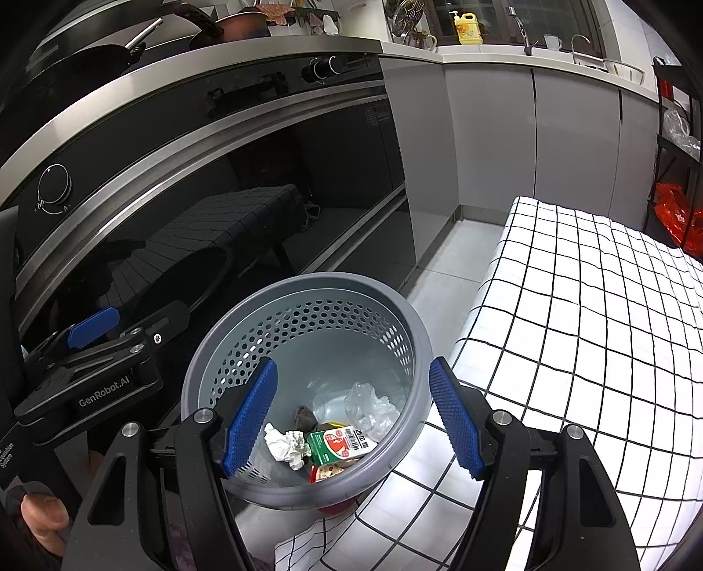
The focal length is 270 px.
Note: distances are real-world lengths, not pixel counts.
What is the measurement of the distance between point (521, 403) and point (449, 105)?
1.082 metres

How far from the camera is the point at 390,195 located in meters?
0.641

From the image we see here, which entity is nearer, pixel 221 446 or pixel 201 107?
pixel 221 446

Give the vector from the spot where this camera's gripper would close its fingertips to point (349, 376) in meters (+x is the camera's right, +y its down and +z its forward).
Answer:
(-0.006, 0.088, 0.296)

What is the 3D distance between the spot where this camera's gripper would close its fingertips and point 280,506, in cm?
12.9

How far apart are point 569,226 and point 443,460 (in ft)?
1.318

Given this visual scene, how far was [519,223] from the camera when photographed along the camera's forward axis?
0.357 meters

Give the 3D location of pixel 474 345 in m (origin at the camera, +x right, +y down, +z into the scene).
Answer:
(0.113, 0.043, 0.234)

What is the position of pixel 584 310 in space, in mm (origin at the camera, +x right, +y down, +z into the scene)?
(257, 12, 219)

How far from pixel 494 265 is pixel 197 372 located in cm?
38.2

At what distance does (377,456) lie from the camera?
0.539ft

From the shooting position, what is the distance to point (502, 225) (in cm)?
106.1

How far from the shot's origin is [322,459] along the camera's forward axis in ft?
1.055

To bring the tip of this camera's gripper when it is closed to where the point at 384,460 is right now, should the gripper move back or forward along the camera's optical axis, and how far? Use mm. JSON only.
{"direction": "forward", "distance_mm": 35}

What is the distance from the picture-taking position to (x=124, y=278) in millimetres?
241

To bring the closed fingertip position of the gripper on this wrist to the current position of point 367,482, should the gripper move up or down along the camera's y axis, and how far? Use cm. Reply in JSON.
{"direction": "down", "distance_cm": 9.2}

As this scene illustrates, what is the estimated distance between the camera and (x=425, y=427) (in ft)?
0.627

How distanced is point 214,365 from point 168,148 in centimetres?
27.1

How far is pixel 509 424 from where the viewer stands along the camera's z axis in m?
0.068

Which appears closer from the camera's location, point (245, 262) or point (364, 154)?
point (245, 262)

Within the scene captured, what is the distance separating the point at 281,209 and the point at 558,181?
102.6 centimetres

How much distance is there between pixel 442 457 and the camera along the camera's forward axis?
0.558ft

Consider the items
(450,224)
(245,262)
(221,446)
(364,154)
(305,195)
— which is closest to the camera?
(221,446)

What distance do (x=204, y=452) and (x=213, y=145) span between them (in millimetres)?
359

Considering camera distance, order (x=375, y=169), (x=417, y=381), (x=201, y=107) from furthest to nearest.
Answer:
1. (x=375, y=169)
2. (x=201, y=107)
3. (x=417, y=381)

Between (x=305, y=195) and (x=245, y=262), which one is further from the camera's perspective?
(x=305, y=195)

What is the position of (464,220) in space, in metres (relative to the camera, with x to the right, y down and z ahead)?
(0.525, -0.374, 1.167)
